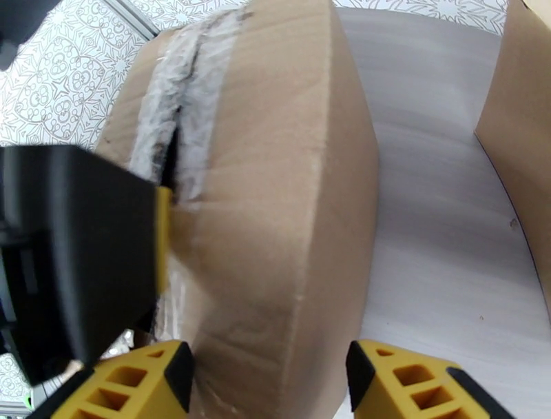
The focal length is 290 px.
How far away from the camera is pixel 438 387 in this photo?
0.05 m

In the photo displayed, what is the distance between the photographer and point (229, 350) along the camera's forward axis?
8.0 centimetres

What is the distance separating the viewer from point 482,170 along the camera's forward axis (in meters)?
0.20

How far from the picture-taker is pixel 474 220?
0.19 meters

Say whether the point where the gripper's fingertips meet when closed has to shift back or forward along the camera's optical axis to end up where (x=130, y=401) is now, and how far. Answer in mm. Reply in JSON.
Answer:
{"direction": "back", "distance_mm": 39}

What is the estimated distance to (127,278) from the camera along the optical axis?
0.07 metres

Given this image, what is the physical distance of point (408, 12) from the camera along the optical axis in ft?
0.89

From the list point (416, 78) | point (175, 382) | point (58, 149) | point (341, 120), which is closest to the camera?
point (58, 149)

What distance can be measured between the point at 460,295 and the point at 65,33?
0.71 metres

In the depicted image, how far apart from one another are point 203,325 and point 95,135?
58.8 cm

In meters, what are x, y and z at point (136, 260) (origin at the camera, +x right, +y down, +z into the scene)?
(-0.038, 0.014, 0.074)

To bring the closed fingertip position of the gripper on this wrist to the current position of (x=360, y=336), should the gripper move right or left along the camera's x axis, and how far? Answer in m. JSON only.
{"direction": "right", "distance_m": 0.068}

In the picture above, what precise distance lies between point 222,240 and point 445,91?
0.27 m

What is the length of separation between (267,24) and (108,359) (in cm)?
13.9

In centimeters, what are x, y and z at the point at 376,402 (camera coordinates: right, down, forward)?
(2.9, 5.3, 6.2)

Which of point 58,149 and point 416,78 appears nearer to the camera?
point 58,149

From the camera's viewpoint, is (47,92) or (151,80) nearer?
(151,80)

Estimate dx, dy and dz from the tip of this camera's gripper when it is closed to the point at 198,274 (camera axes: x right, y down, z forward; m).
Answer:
(-0.026, -0.028, 0.001)

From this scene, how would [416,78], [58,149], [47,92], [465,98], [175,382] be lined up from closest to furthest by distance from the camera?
[58,149] → [175,382] → [465,98] → [416,78] → [47,92]

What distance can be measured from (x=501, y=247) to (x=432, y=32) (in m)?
0.25

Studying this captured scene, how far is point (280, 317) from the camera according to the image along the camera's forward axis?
0.08 metres

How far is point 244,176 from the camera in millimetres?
91

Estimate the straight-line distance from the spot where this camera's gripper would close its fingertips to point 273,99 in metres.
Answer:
0.09

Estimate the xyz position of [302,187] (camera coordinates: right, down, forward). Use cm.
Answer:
(0.9, -0.7, 8.2)

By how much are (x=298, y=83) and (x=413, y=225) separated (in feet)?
0.56

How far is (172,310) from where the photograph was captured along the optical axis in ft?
0.31

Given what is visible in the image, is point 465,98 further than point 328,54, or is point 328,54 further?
point 465,98
